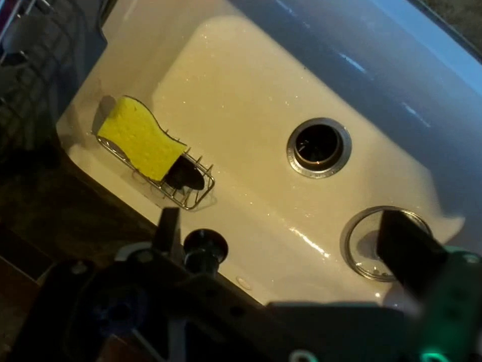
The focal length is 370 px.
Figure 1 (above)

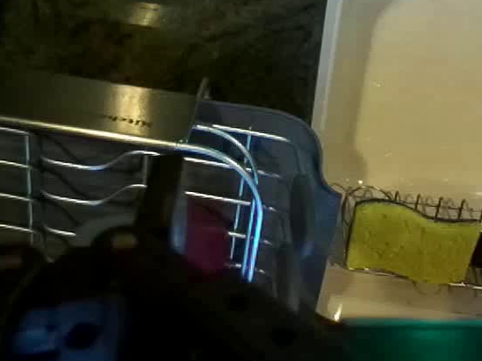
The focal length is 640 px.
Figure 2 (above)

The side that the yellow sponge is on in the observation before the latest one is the left.
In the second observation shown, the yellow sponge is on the right.
